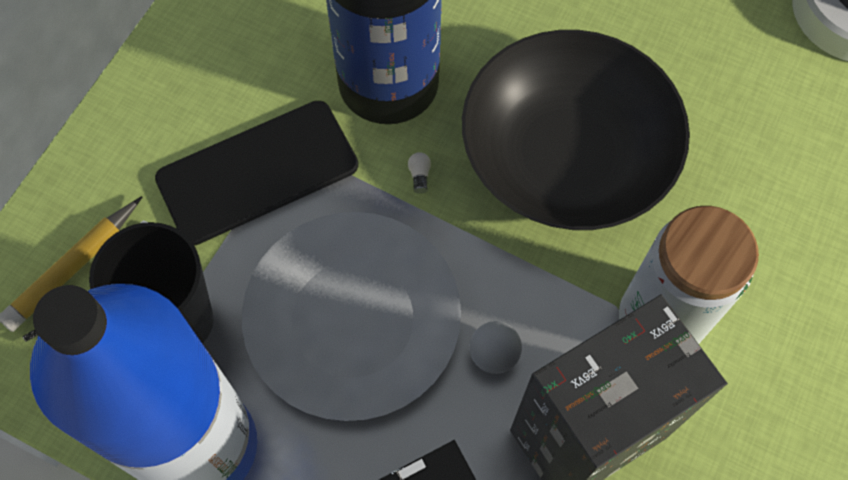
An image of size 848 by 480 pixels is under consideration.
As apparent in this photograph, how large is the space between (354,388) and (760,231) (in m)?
0.355

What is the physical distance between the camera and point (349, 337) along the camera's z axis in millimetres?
793

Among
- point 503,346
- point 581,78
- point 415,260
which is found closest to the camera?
point 503,346

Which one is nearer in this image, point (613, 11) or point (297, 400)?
point (297, 400)

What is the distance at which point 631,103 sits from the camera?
859mm

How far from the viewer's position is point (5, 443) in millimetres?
1688

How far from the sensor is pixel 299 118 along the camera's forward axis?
2.827 feet

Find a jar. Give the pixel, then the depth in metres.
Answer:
(696, 267), 0.659 metres

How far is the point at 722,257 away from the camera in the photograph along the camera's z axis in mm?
662

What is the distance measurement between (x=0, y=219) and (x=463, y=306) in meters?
0.386

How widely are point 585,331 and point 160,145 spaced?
1.268ft

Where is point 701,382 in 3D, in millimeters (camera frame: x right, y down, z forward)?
(167, 86, 612)

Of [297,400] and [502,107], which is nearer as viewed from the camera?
[297,400]

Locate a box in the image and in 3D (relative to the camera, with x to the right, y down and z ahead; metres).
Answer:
(614,396), at (0.114, 0.094, 0.609)

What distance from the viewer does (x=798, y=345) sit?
31.33 inches

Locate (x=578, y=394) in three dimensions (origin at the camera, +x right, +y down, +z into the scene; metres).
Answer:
(0.093, 0.093, 0.609)

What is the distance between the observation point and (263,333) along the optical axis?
783mm

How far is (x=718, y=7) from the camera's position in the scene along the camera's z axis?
0.916 metres

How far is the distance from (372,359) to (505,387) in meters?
0.105
